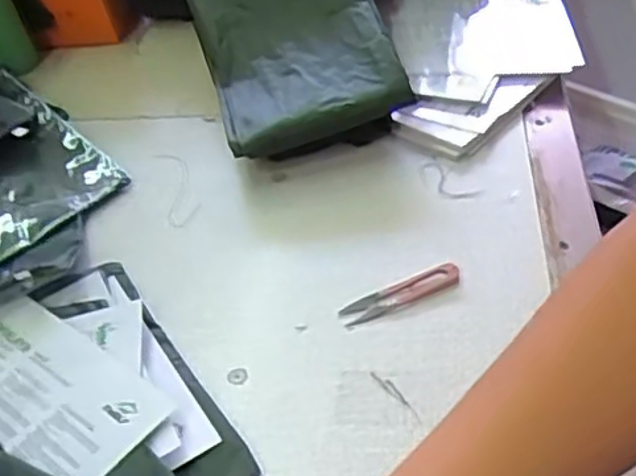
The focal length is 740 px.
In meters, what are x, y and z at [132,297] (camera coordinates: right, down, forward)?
(-0.149, 0.049, 0.617)

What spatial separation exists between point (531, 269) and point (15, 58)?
0.69 meters

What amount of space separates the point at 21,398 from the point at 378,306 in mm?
268

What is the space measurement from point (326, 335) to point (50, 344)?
20.8 centimetres

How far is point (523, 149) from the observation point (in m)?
0.73

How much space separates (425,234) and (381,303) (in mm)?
93

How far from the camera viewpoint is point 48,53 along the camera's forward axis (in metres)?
0.96

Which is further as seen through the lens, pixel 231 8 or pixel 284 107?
pixel 231 8

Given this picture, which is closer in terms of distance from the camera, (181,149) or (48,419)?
(48,419)

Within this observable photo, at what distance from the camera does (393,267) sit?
62.2cm

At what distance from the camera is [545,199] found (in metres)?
0.67

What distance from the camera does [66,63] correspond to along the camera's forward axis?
92.9 cm

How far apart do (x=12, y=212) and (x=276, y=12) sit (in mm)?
335

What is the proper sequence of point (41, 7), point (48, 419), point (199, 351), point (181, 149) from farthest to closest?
point (41, 7) > point (181, 149) > point (199, 351) > point (48, 419)

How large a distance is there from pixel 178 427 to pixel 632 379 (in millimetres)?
317

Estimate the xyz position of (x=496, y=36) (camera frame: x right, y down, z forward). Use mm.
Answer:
(278, -313, 1137)

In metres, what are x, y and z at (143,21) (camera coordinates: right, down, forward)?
(-0.217, -0.270, 0.959)

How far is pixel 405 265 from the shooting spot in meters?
0.62

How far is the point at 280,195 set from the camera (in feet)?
2.36

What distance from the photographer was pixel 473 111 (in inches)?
30.08

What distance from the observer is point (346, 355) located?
1.847 ft

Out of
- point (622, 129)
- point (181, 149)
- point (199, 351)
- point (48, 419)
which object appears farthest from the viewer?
point (622, 129)

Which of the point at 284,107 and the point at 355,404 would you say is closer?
the point at 355,404
